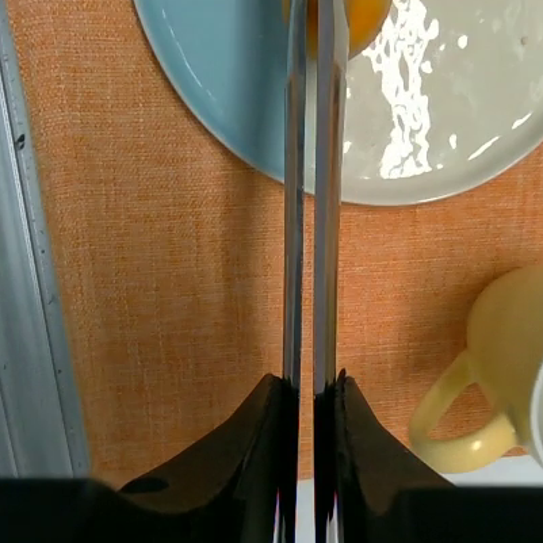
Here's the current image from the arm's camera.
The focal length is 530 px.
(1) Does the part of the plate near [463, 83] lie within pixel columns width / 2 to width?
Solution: yes
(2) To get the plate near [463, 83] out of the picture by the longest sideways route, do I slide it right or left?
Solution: left
